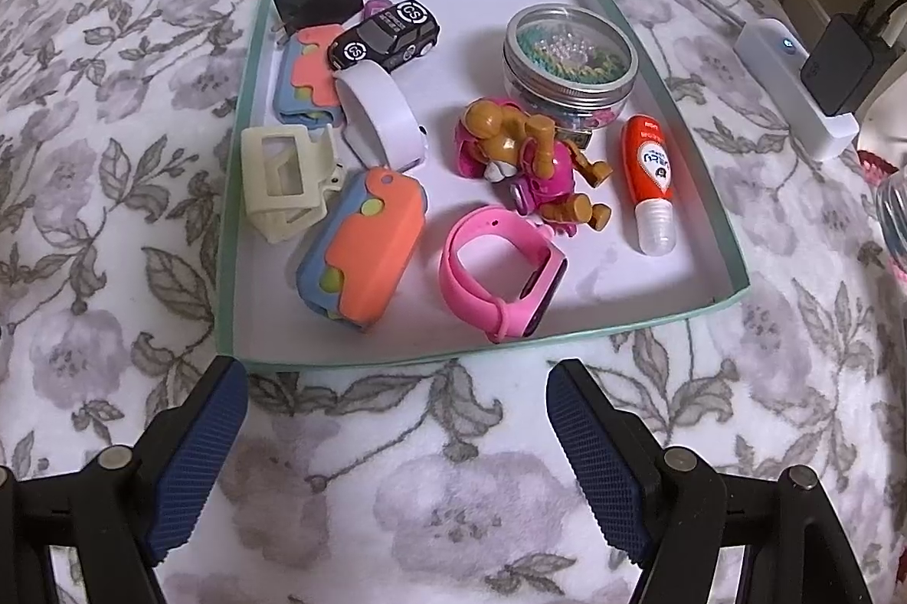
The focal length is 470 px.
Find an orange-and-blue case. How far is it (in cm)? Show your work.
Position in the image: (362, 250)
Opposite edges: (327, 317), (397, 173)
Span in pixels = √((397 − 327)² + (317 − 173)²) = 160 px
Physical span ≈ 7.0 cm
Distance from the camera = focal length × physical span / span in pixels = 470 × 7.0 / 160 = 20.6 cm
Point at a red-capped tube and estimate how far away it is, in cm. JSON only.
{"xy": [648, 181], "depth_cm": 20.1}
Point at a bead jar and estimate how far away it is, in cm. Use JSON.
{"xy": [567, 63], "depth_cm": 20.4}
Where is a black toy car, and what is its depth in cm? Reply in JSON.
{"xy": [385, 43], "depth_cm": 23.9}
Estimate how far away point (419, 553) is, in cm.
15.6
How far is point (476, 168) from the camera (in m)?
0.225
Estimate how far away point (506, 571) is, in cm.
14.9
